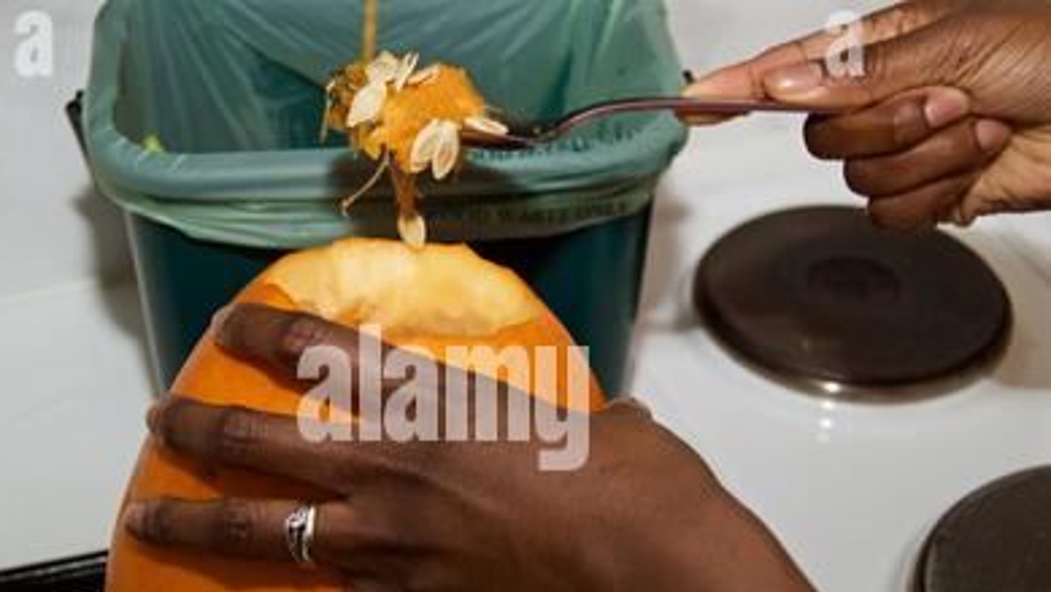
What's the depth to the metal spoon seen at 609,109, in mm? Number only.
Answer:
893
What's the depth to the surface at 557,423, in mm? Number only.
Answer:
753
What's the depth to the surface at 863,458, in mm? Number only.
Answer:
1085
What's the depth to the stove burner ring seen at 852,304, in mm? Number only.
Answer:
1148
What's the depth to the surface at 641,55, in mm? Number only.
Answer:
1029
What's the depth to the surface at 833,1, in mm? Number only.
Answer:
1254
